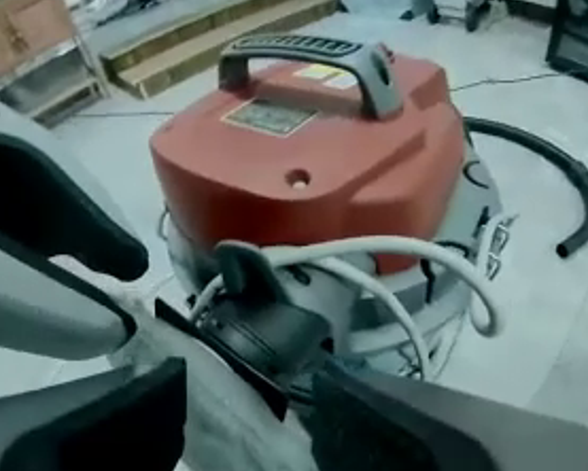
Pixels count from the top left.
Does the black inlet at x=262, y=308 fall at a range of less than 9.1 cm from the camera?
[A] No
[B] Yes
A
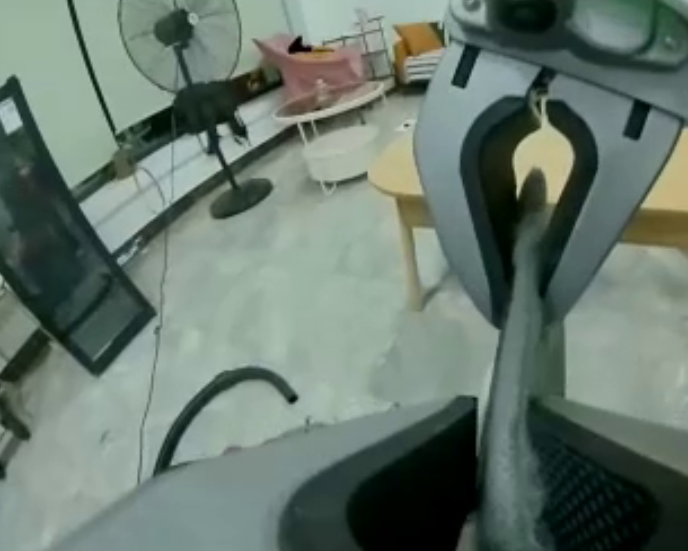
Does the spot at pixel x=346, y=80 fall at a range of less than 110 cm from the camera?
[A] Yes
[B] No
B
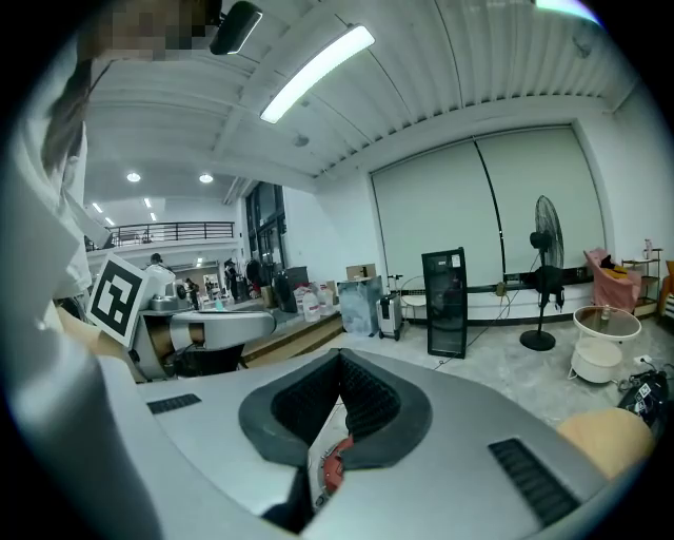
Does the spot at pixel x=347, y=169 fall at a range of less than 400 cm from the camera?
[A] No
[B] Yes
B
